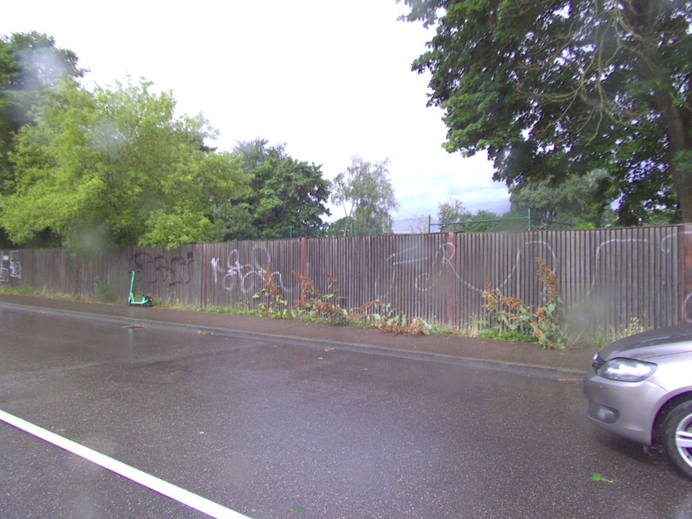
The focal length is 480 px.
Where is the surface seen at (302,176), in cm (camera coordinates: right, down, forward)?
(-604, -1115, 6566)

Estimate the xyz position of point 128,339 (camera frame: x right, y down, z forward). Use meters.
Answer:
(-7.84, 2.79, 16.93)

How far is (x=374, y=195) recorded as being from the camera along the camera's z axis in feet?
254

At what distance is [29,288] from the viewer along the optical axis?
2048 cm

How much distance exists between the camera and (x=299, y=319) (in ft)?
39.2

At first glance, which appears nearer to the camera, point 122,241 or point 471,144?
point 471,144

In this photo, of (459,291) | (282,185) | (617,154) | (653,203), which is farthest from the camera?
(282,185)

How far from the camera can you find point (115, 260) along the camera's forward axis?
1743cm

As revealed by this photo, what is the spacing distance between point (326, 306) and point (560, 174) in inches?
404

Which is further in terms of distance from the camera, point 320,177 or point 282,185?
point 320,177

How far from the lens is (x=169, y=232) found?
49.6ft

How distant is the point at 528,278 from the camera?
9453mm

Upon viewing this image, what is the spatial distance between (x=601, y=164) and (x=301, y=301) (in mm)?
10073

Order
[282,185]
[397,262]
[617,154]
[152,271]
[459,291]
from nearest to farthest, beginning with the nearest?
[459,291] → [397,262] → [617,154] → [152,271] → [282,185]

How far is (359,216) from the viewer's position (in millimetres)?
76892

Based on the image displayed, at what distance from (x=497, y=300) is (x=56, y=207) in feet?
42.2

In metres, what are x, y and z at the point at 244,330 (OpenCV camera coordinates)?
(-2.89, 1.96, 13.50)

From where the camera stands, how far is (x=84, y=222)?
16523 millimetres

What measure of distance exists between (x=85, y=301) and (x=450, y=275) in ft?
47.5

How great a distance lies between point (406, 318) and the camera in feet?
34.5

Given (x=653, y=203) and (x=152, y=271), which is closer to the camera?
(x=152, y=271)

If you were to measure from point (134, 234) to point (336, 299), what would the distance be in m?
8.72

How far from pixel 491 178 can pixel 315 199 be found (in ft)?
187
